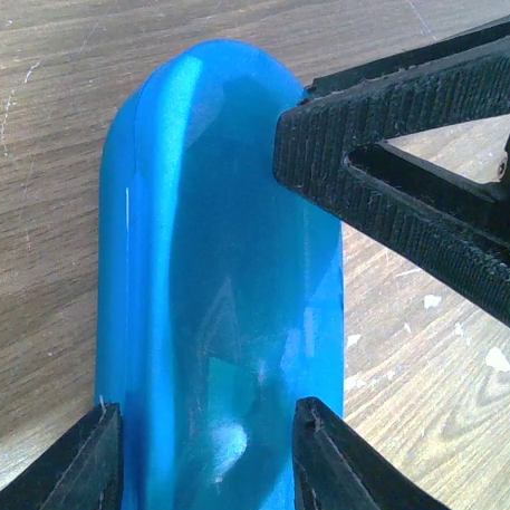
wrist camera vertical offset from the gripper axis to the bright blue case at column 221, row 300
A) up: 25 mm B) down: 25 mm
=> A
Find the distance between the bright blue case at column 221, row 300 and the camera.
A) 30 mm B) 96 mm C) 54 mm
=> B
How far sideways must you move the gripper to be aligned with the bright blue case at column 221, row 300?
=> Right: 3 mm.
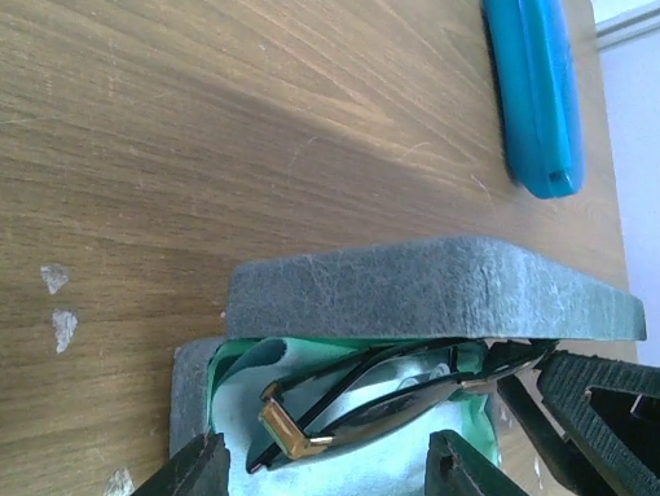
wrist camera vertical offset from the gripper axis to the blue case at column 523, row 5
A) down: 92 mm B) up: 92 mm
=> B
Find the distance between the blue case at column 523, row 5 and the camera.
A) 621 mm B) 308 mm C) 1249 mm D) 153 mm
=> B
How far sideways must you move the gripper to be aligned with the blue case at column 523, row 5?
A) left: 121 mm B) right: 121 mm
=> B
